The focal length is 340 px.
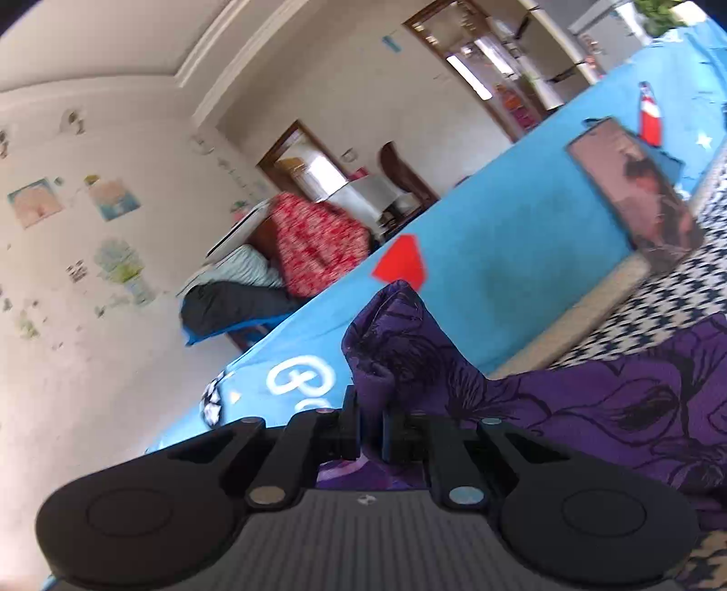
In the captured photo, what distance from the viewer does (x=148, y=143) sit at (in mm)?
2039

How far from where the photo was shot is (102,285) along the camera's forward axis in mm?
1378

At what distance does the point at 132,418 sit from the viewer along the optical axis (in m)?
1.207

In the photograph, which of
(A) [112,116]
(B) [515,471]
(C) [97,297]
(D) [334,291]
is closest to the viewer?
(B) [515,471]

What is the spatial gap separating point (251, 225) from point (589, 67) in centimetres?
181.7

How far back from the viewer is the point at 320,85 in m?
3.291

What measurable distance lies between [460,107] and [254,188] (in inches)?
91.79

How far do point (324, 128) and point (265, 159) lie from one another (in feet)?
3.104

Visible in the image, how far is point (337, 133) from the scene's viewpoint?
3.614m

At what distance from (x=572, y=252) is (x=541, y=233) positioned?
38mm

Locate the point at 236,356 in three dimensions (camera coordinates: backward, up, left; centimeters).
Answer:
(-180.6, -23.0, 72.4)

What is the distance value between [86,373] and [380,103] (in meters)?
3.695

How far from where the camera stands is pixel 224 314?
56.92 inches

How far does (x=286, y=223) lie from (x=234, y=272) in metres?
0.354

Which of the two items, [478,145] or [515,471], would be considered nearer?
[515,471]

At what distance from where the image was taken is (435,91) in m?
3.052

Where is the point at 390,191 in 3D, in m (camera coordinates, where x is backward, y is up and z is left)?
(-2.001, 0.767, -0.154)

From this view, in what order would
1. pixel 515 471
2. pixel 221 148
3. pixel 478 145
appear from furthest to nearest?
1. pixel 478 145
2. pixel 221 148
3. pixel 515 471

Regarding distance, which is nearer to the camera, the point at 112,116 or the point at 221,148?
the point at 112,116

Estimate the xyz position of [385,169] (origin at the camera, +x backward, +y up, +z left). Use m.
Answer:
(-1.796, 0.828, -0.115)

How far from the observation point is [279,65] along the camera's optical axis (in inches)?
116.47

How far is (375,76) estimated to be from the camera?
10.258 ft
